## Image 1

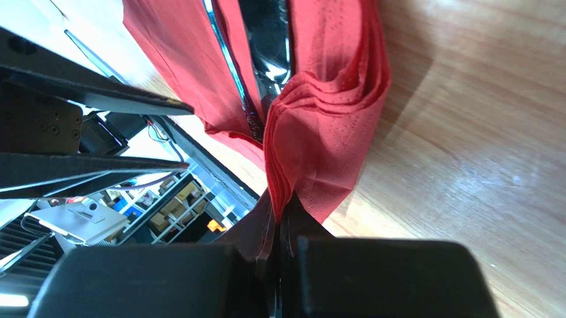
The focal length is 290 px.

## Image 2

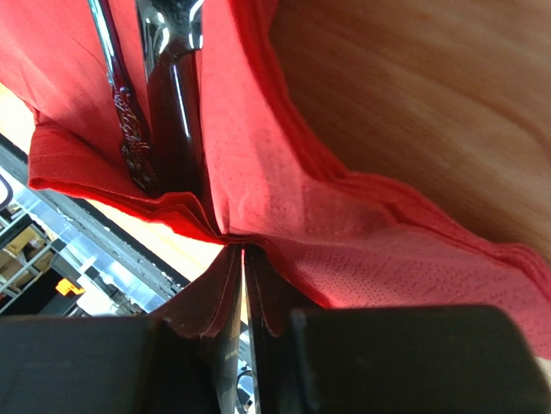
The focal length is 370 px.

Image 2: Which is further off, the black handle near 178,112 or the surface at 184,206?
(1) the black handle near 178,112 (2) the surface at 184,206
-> 2
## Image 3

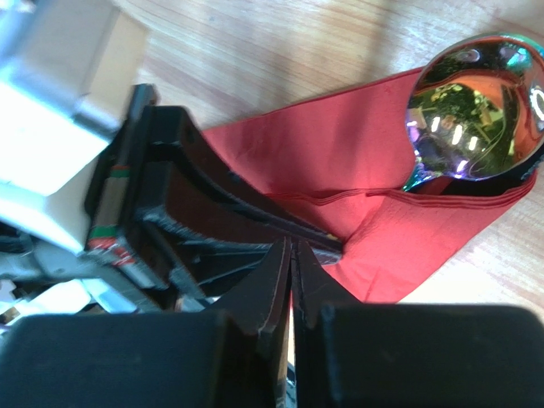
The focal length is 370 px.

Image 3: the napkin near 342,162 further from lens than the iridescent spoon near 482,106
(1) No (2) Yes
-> 2
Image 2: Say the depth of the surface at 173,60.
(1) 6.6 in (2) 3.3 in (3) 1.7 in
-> 2
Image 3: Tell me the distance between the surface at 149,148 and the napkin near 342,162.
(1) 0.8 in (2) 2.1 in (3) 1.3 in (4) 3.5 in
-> 4
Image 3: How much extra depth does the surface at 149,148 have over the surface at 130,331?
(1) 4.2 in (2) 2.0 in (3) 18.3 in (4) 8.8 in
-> 1
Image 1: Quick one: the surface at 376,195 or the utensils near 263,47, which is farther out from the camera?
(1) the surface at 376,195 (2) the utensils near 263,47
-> 1
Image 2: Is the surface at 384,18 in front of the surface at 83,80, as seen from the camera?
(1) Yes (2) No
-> 1
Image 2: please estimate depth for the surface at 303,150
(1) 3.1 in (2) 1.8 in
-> 1
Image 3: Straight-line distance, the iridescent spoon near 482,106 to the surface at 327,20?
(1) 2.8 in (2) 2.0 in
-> 1
